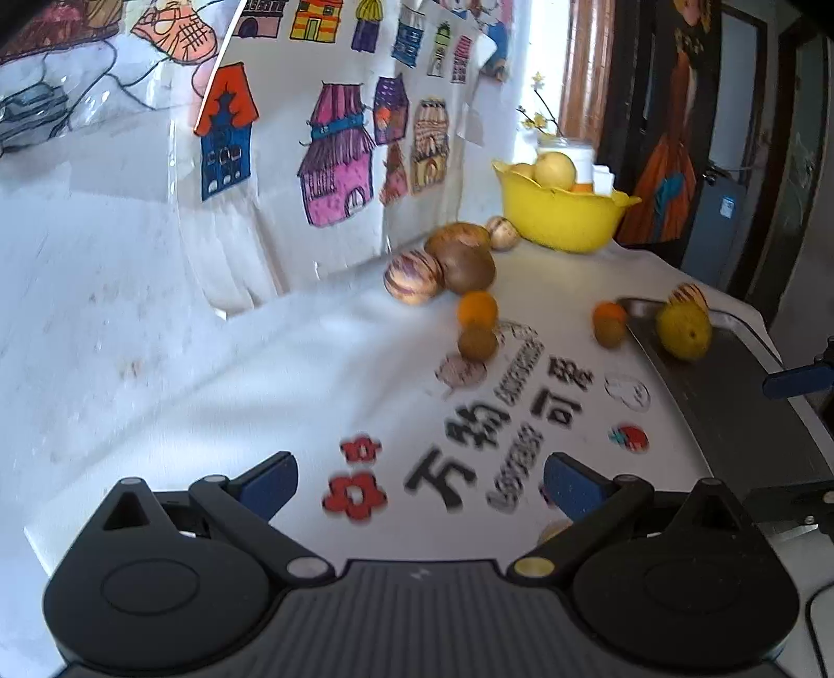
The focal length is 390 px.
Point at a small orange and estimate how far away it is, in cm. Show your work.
Pixel: (476, 309)
Opposite edges: (457, 308), (498, 310)
Size in the image = √((498 − 457)² + (310 − 308)²) = 41 px
Actual size ≈ 3.3 cm
Depth = focal length × actual size / size in the image = 390 × 3.3 / 41 = 31.4 cm
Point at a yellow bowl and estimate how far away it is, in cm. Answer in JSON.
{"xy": [554, 217], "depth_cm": 45.8}
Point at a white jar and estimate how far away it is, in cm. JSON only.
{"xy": [580, 152], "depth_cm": 43.0}
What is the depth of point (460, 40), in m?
0.315
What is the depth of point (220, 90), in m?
0.155
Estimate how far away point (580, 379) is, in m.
0.279
